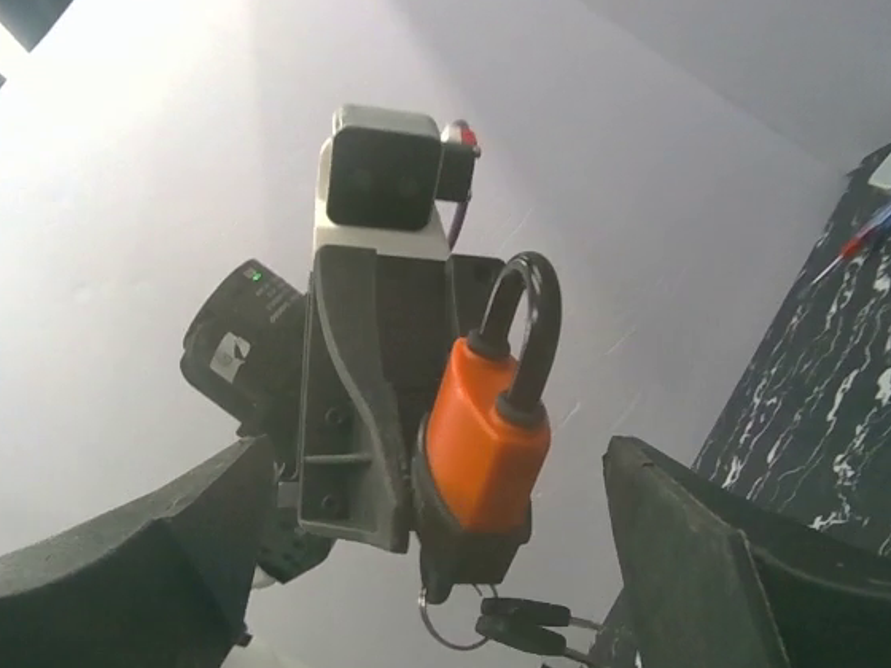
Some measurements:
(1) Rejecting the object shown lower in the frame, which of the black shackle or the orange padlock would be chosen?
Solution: The black shackle
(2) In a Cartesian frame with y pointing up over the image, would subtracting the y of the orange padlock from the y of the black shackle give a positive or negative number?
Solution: Positive
